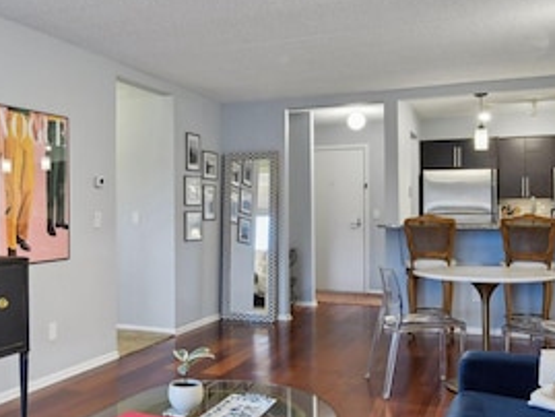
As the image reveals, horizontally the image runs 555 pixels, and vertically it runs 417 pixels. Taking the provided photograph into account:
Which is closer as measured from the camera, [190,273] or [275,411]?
[275,411]

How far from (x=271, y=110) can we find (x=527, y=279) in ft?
11.1

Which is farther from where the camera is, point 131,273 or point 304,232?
point 304,232

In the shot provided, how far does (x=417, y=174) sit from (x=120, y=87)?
4.07 m

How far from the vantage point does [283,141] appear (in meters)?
6.81

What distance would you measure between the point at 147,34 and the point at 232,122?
9.11ft

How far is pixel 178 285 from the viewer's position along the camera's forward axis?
5.94 m

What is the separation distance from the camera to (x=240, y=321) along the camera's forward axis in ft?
21.8

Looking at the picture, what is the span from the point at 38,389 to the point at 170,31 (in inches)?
96.8

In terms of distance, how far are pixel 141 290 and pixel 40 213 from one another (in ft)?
6.81

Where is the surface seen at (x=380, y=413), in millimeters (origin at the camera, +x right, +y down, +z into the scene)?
(550, 1135, 3667)

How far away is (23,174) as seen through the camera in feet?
12.8

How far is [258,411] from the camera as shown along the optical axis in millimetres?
2296

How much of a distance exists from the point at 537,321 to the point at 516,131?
180 inches

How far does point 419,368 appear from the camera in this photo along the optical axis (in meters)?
4.70

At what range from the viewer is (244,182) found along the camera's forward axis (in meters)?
6.80

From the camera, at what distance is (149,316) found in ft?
19.6

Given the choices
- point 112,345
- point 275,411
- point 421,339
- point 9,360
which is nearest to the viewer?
point 275,411

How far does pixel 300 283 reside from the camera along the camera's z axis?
786cm

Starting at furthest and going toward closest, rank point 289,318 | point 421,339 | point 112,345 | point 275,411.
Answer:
point 289,318 → point 421,339 → point 112,345 → point 275,411

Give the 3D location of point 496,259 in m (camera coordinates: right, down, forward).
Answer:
(1.93, 0.46, 6.12)

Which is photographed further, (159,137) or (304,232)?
(304,232)

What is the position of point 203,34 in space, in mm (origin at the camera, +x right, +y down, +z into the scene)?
(-512, -1162, 4316)
